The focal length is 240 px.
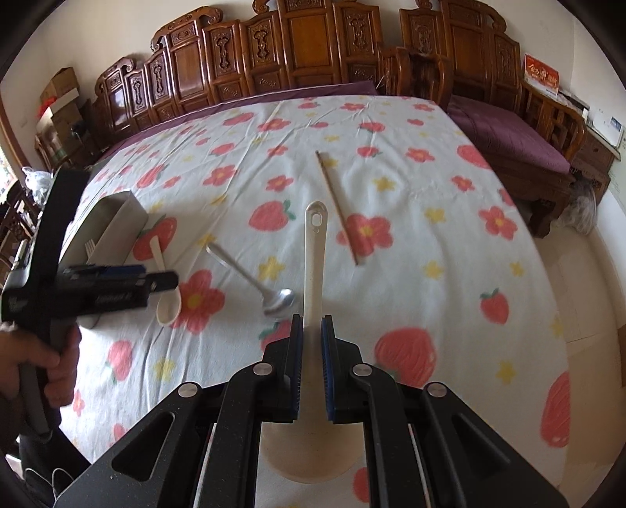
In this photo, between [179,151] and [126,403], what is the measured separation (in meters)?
0.496

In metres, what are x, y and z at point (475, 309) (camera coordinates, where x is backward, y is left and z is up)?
(-0.172, -0.143, -0.040)

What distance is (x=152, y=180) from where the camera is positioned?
0.385 metres

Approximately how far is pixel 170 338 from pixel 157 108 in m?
1.621

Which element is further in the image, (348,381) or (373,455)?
(348,381)

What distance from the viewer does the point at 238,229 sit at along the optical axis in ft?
0.854

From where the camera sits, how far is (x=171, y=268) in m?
0.242

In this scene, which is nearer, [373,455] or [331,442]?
[373,455]

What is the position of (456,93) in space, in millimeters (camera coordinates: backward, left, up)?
(-818, -729, 853)

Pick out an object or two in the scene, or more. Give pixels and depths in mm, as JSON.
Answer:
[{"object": "white ladle", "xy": [315, 254], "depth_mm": 139}]

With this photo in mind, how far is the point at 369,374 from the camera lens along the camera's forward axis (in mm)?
76

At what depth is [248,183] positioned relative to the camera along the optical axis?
12.23 inches

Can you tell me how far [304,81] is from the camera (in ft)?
3.109

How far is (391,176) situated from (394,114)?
0.244 m

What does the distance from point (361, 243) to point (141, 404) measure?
26.7 cm

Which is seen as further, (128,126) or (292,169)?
(128,126)

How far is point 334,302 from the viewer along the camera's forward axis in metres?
0.196

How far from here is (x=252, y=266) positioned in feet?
0.750
